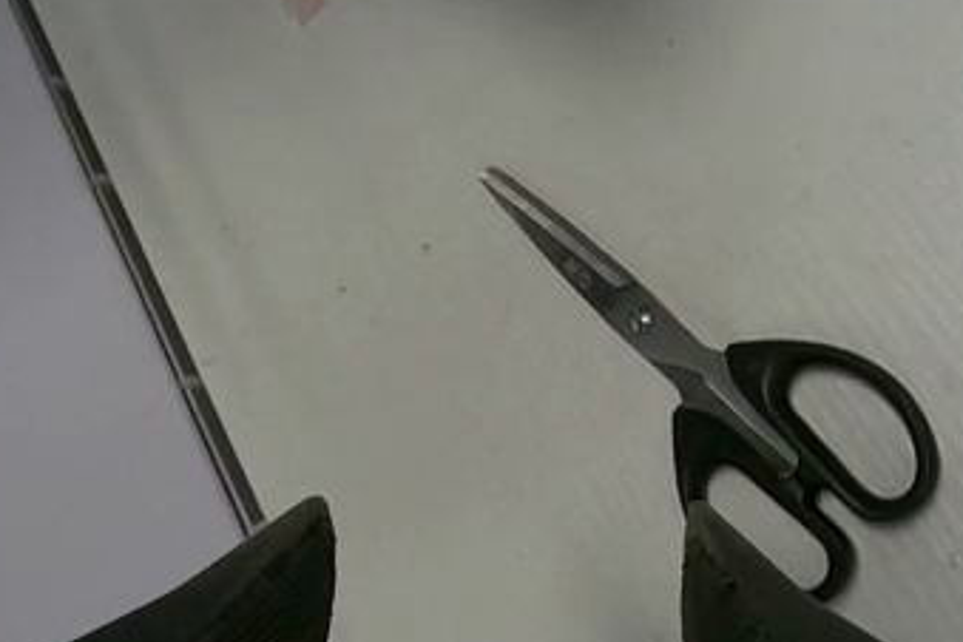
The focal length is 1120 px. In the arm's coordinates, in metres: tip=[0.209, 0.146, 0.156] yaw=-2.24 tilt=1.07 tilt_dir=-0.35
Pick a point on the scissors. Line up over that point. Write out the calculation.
Scissors: pixel (737, 419)
Going straight down, the gripper lands at: (814, 525)
Offset right in the image: about -0.020 m
Offset up in the image: about 0.027 m
Image right, in the arm's axes = (cos(yaw), sin(yaw)) = (cos(-2.24), sin(-2.24)) = (-0.620, -0.784)
Image up, in the arm's axes = (-sin(yaw), cos(yaw)) = (0.784, -0.620)
Move = offset right * image right + offset up * image up = -0.020 * (-0.620, -0.784) + 0.027 * (0.784, -0.620) = (0.034, -0.001) m
Goal = tip + move = (0.209, 0.146) + (0.034, -0.001) = (0.243, 0.145) m
Distance to move = sqrt(0.034^2 + (-0.001)^2) = 0.034 m
Lined up already (within 0.02 m)? 0.034 >= 0.02, so no
